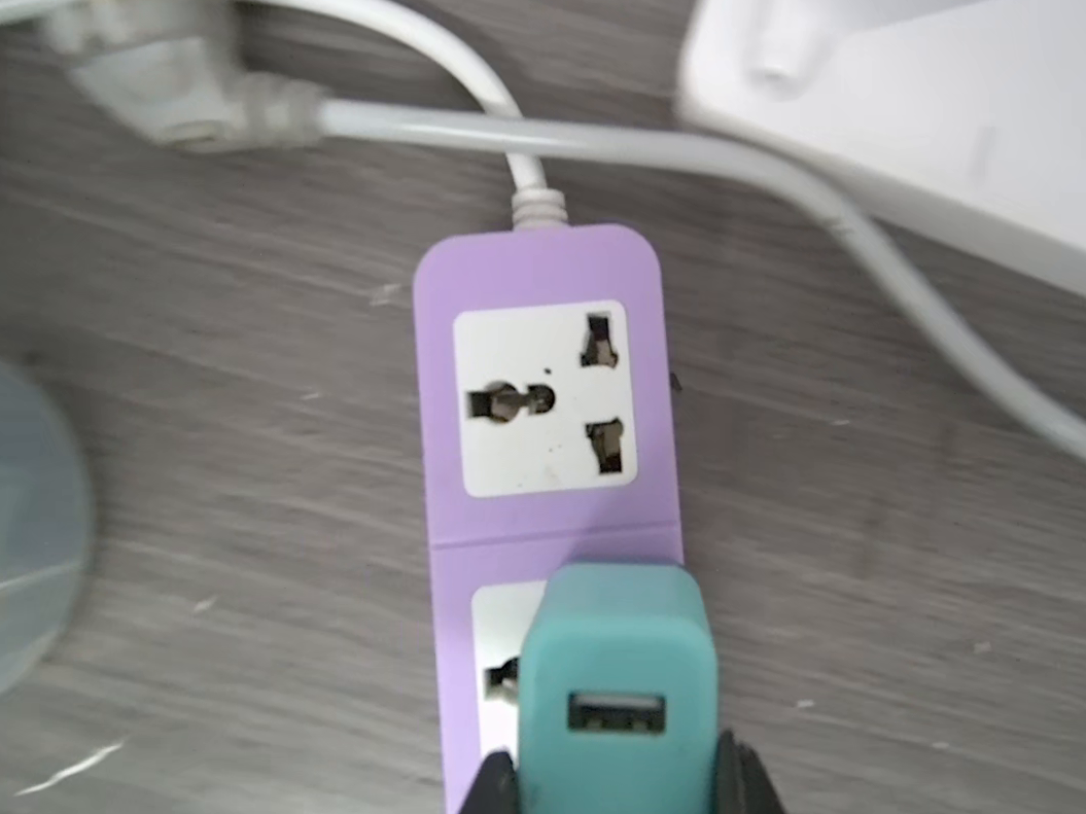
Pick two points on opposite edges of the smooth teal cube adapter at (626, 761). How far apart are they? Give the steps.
Physical size ≈ 2.5 cm
Edge pixels: (516, 760), (714, 762)
Apparent size = √((714 - 516)² + (762 - 760)²) = 198 px
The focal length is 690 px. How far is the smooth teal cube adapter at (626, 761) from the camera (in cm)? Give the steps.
Depth = focal length × physical size / apparent size = 690 × 2.5 / 198 = 8.7 cm
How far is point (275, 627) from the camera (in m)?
0.160
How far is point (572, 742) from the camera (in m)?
0.086
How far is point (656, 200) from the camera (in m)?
0.165
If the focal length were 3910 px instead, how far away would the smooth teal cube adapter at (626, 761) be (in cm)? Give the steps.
Depth = focal length × physical size / apparent size = 3910 × 2.5 / 198 = 49.4 cm
